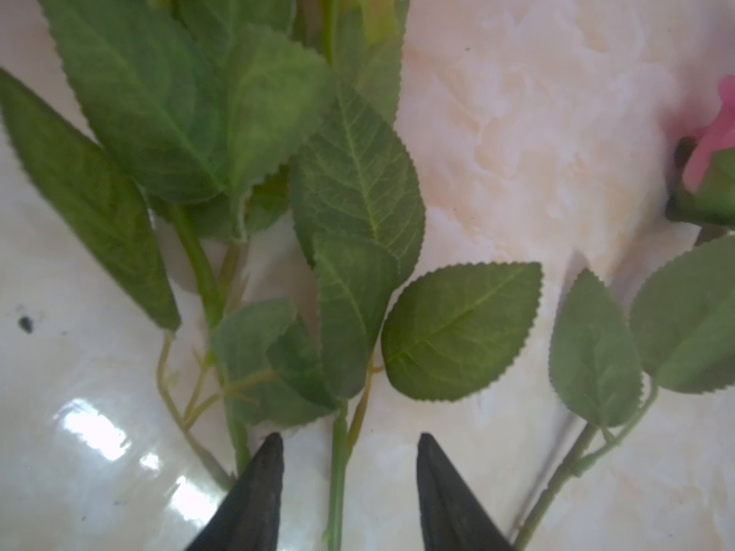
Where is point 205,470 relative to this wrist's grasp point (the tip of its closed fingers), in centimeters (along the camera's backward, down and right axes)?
(-0.1, 0.8, -4.6)

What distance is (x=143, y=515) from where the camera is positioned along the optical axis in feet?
0.300

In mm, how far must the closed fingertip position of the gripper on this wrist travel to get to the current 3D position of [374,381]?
24

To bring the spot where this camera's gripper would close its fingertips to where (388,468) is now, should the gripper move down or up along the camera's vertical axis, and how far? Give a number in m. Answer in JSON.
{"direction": "down", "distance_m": 0.017}

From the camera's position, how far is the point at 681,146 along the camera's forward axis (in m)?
0.150

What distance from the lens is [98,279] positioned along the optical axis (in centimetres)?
8.4

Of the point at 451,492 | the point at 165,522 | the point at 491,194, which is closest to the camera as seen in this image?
the point at 451,492

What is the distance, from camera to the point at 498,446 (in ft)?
0.431

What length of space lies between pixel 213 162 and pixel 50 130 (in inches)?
1.16

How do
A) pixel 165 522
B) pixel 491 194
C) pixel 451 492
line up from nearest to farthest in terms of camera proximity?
pixel 451 492 < pixel 165 522 < pixel 491 194

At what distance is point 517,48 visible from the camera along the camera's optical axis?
0.122m

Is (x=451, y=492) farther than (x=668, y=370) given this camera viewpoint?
No

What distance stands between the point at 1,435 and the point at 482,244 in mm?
161

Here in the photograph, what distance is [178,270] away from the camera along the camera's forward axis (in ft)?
0.294

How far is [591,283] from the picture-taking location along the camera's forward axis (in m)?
0.135

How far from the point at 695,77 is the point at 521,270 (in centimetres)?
15.6

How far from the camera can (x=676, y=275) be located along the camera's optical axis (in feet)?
0.431

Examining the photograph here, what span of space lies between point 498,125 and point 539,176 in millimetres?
27

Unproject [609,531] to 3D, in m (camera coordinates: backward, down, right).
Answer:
(-0.156, 0.115, 0.116)

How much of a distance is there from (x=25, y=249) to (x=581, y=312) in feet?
0.634

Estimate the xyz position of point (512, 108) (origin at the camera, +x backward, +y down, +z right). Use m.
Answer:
(-0.123, -0.061, 0.056)

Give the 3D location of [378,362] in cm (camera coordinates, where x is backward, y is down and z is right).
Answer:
(-11.1, 2.9, 0.4)

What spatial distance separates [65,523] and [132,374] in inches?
1.76

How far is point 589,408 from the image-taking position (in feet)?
0.461

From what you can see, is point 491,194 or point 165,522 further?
point 491,194

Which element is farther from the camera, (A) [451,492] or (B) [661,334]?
(B) [661,334]

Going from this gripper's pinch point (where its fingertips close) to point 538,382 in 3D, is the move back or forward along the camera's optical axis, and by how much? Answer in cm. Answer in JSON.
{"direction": "forward", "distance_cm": 4.1}
